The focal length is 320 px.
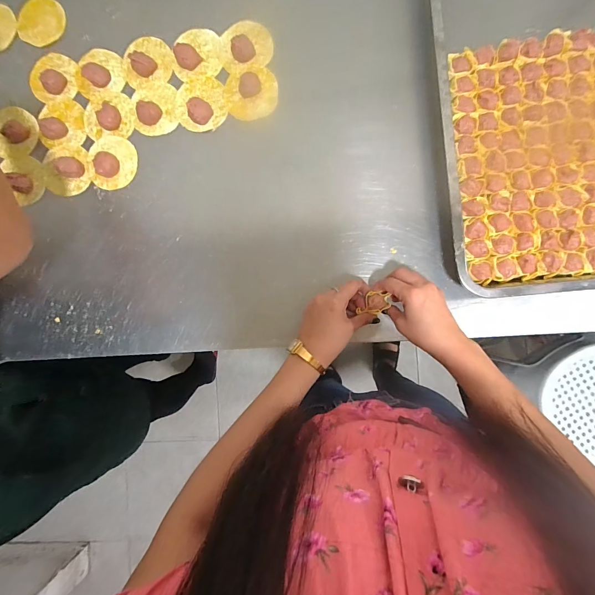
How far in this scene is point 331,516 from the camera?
0.611ft

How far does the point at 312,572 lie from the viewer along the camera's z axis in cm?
15.8

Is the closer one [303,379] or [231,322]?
[303,379]

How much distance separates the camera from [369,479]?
0.230 metres

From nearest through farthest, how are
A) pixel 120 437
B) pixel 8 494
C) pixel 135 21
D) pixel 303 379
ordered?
pixel 303 379 → pixel 8 494 → pixel 135 21 → pixel 120 437

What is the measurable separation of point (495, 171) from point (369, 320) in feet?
0.849

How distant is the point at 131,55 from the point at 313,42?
0.294 metres

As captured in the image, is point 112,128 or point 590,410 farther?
point 590,410

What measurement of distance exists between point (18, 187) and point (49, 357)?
0.267 metres

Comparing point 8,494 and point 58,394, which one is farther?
point 58,394

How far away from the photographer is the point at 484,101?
0.431 metres

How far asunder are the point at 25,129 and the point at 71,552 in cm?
155.5

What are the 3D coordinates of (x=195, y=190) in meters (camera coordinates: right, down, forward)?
(-0.157, -0.165, 0.499)

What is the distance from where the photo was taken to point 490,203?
0.433m

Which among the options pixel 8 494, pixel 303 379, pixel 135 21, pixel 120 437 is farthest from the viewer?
pixel 120 437

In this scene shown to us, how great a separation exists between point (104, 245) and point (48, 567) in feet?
4.759

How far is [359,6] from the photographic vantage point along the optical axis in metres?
0.531

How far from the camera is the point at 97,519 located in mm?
1351

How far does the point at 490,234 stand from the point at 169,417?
52.23 inches

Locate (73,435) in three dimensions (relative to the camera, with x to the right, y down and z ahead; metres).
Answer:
(-0.387, 0.239, 0.560)

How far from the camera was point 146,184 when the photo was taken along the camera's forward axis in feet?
1.664

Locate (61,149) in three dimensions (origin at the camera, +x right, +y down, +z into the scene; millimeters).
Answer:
(-371, -232, 509)

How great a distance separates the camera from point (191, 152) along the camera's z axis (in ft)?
1.645
